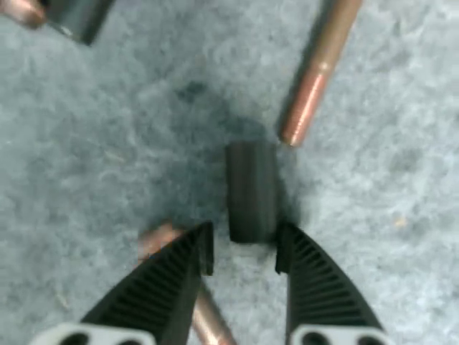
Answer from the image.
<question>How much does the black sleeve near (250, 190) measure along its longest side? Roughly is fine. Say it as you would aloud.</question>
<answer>four centimetres</answer>
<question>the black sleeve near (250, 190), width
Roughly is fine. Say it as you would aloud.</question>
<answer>two centimetres</answer>
